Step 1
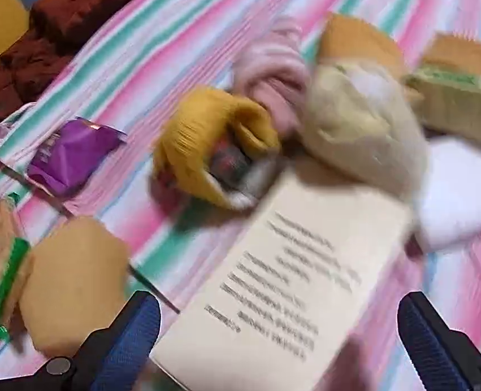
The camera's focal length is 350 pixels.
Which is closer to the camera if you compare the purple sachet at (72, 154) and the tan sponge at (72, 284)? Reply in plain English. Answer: the tan sponge
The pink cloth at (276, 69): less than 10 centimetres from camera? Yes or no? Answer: no
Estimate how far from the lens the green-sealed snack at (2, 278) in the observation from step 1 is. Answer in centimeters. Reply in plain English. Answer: It's 13.9 centimetres away.
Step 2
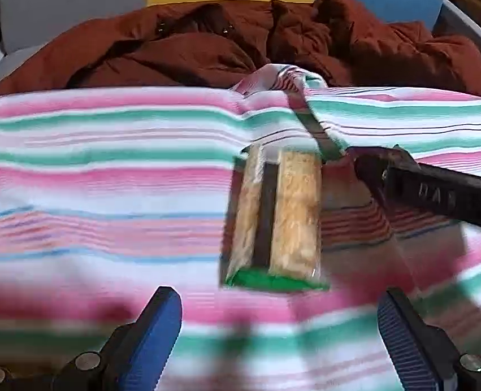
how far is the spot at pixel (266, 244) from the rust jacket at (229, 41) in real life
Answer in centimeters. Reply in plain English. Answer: They're about 38.5 centimetres apart.
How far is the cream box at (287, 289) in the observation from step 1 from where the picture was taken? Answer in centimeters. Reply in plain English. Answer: Around 10.9 centimetres.
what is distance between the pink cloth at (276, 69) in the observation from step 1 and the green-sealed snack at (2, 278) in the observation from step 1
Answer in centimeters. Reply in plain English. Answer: About 17.8 centimetres, straight-line.
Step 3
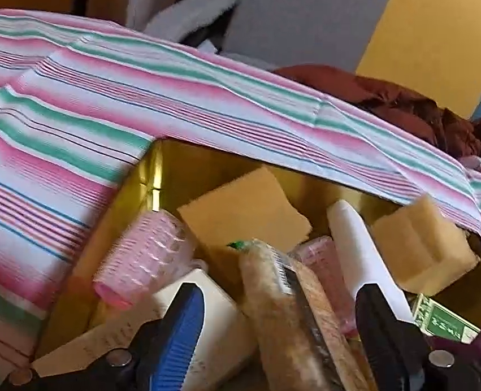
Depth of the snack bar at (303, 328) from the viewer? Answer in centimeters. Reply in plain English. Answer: It's 13.5 centimetres away.
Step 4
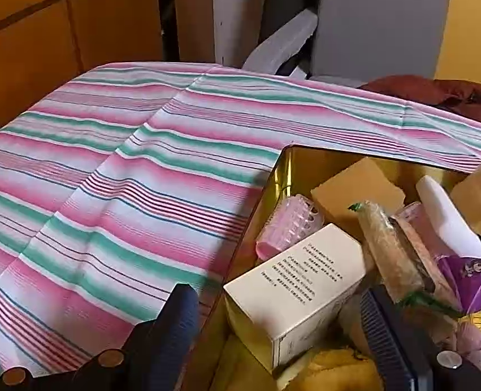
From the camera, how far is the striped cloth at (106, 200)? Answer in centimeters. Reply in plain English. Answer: I'd say 34.7 centimetres.
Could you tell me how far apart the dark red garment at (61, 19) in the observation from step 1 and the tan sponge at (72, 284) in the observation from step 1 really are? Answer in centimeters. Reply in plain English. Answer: ~50.8 centimetres
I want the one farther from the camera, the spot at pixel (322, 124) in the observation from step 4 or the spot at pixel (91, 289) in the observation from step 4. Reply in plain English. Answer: I think the spot at pixel (322, 124) in the observation from step 4.
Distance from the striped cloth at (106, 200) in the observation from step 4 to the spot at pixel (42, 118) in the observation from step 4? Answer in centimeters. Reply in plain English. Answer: ~28.8 centimetres
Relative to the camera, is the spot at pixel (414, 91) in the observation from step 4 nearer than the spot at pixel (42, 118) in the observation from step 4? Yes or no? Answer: no
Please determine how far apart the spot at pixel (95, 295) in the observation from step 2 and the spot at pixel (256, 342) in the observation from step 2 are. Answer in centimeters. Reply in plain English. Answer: Somewhere around 8.9 centimetres.
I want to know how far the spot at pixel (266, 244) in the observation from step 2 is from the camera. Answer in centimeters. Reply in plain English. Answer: Depth: 18.6 centimetres.
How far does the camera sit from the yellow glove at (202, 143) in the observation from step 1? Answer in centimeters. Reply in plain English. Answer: 15.0 centimetres.
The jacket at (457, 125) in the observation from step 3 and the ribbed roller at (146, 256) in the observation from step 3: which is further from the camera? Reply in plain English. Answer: Looks like the jacket.
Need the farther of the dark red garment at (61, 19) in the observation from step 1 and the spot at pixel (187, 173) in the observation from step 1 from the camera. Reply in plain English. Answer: The dark red garment at (61, 19) in the observation from step 1 is the farther one.
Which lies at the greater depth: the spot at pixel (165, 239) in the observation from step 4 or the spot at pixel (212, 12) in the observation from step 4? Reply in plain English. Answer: It's the spot at pixel (212, 12) in the observation from step 4.
